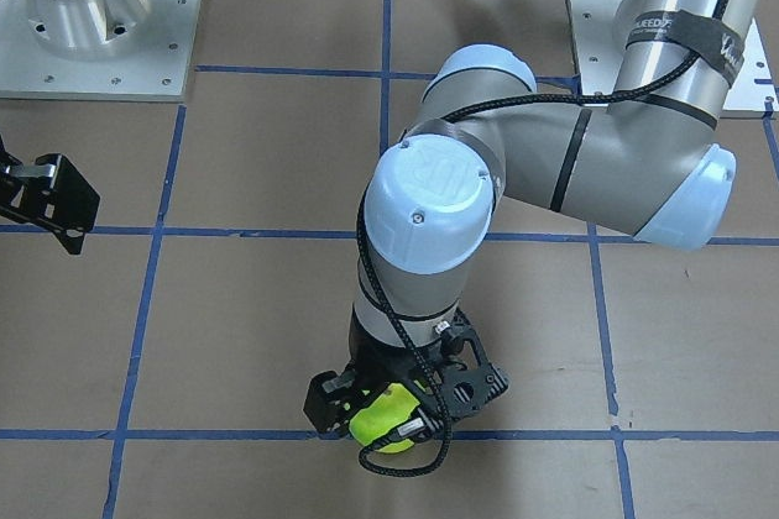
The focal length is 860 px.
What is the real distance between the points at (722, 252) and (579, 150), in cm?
47.2
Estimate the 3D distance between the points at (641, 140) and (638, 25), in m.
0.082
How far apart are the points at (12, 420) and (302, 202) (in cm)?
37.6
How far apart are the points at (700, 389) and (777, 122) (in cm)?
39.9
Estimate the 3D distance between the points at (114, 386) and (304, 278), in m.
0.223
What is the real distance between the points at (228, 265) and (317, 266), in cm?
9.7
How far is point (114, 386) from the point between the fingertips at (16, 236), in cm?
25.6
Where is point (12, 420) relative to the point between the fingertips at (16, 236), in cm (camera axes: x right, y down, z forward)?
-10.0, 16.4, 19.4
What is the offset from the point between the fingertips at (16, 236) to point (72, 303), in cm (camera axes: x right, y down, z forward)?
-7.1, 4.9, 26.0
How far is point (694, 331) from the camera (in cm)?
93.1
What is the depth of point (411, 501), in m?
0.823
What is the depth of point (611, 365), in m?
0.904
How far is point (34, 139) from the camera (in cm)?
101.8
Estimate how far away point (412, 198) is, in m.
0.507
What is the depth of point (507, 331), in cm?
92.0
